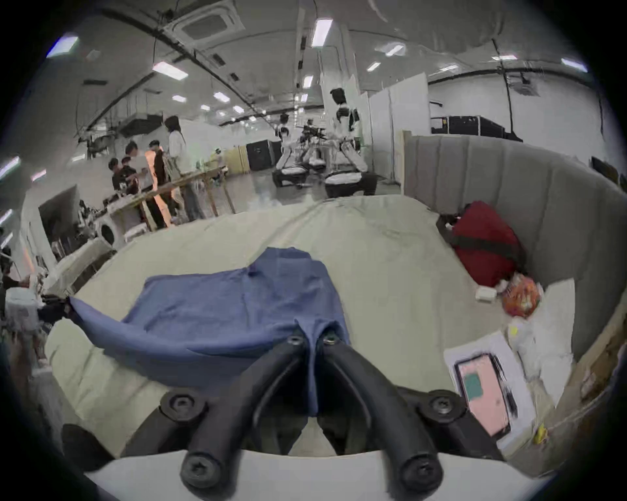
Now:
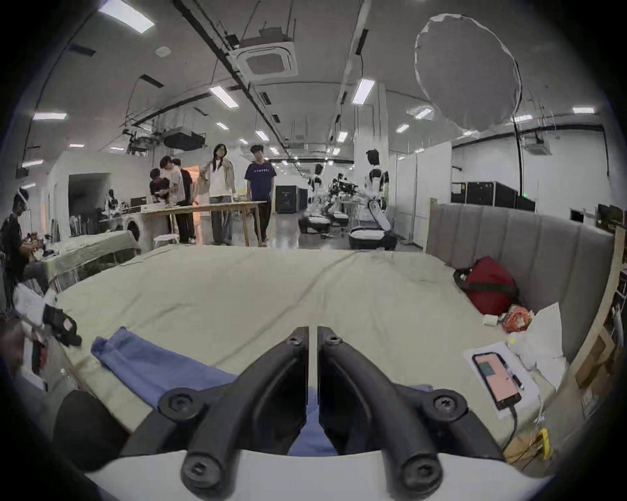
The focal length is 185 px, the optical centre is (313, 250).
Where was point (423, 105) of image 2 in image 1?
[392, 41]
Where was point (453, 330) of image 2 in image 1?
[434, 311]
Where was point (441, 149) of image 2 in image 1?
[414, 79]
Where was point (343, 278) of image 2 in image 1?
[296, 241]
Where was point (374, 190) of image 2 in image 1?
[343, 130]
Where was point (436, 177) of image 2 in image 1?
[412, 111]
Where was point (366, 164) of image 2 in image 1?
[333, 105]
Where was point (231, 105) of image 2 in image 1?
[181, 77]
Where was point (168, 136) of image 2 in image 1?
[125, 127]
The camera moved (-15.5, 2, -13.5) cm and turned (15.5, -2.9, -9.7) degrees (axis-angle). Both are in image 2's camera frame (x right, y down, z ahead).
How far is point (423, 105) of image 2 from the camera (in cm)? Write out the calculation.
Same point in image 1: (392, 41)
Lens distortion: too large to triangulate
Depth by eye ≈ 494.1 cm
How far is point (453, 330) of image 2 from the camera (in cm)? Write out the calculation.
Same point in image 1: (434, 311)
Lens distortion: too large to triangulate
Depth by eye ≈ 37.9 cm
